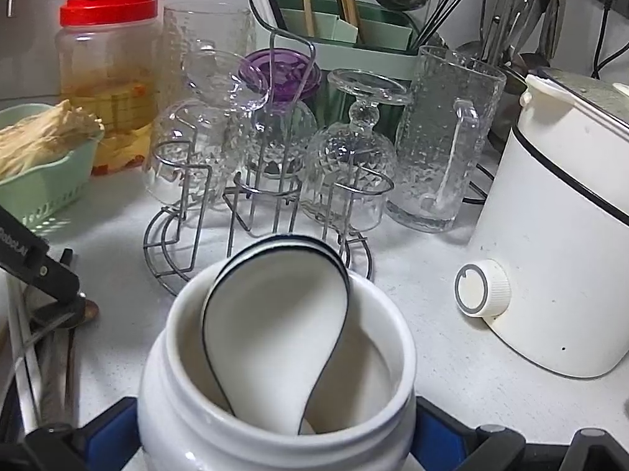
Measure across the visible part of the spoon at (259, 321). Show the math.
True span ≈ 3.7 cm
Edges: (206, 299), (332, 352)
Apparent span = √((332 - 206)² + (352 - 299)²) = 137 px
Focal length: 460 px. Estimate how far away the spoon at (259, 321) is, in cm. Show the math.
Distance from the camera = focal length × true span / apparent span = 460 × 3.7 / 137 = 12.4 cm
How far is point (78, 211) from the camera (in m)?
0.352
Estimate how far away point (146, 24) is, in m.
0.342
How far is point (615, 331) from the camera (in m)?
0.241
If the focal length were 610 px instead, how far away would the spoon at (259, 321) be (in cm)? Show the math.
Distance from the camera = focal length × true span / apparent span = 610 × 3.7 / 137 = 16.5 cm
